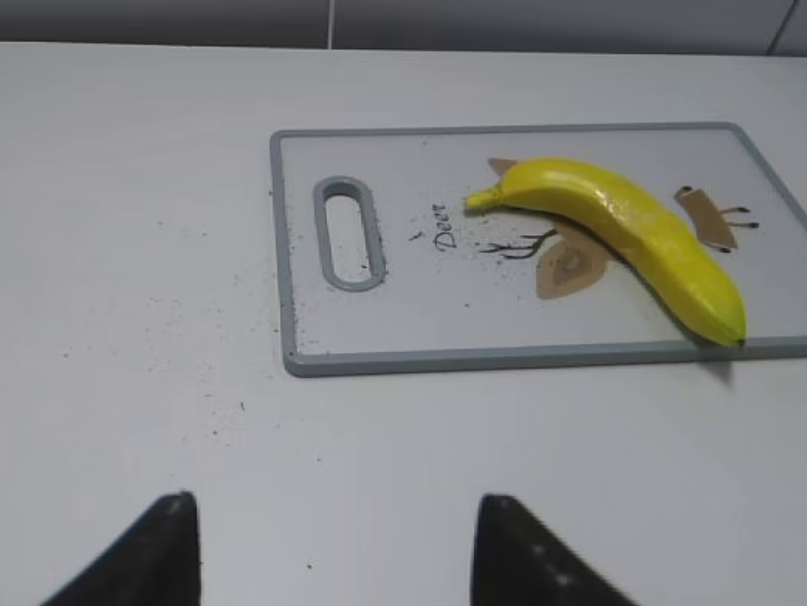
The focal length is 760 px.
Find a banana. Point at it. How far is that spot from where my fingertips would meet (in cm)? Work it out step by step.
Where the fingertips would meet: pixel (334, 547), depth: about 12.0 cm
Banana: pixel (589, 194), depth: about 49.0 cm
Ahead = object depth - fingertip depth = 49.0 - 12.0 = 37.0 cm
Right of the fingertips: about 17.0 cm
Down from the fingertips: about -12.9 cm
Total distance = sqrt(ahead^2 + right^2 + down^2) = sqrt(37.0^2 + 17.0^2 + (-12.9)^2) = 42.7 cm
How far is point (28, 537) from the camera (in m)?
0.35
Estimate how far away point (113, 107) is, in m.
0.59
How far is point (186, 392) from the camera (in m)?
0.41
